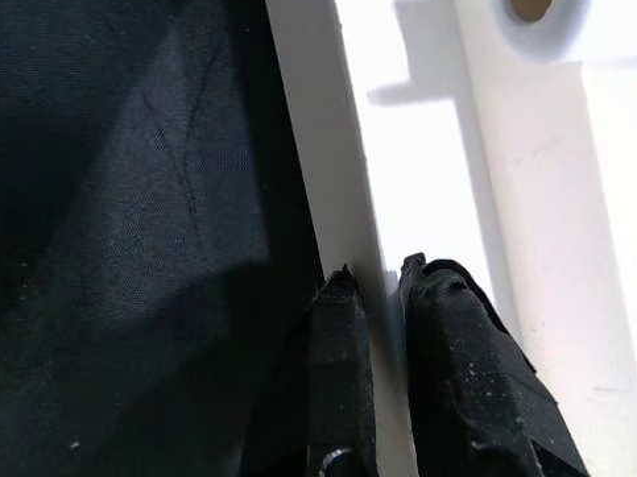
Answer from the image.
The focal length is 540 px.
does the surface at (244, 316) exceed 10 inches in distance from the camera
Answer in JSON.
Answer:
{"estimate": false}
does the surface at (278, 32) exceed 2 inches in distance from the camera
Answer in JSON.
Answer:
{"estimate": true}
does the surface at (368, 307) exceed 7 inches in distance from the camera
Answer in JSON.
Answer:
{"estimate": false}
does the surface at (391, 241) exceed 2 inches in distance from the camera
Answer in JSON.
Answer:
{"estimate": true}
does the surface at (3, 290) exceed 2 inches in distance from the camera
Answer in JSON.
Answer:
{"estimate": true}
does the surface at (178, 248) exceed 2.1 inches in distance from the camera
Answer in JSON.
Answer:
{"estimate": true}
